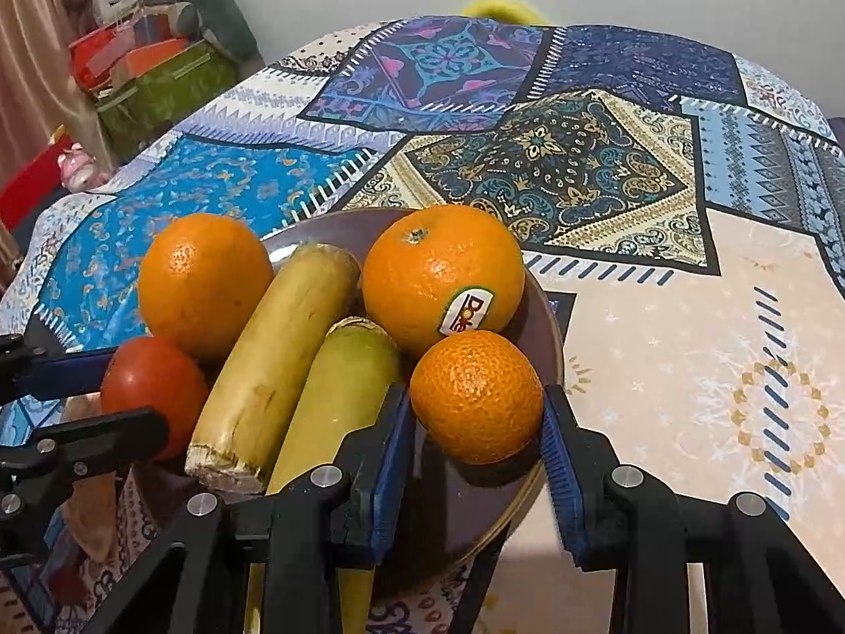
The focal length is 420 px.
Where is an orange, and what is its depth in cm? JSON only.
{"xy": [475, 390], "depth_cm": 9.9}
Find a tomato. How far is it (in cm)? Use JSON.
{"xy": [147, 372], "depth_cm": 11.7}
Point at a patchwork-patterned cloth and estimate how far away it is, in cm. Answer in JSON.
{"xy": [746, 341], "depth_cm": 16.3}
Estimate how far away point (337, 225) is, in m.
0.219
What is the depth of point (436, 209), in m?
0.158
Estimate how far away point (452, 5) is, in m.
1.006
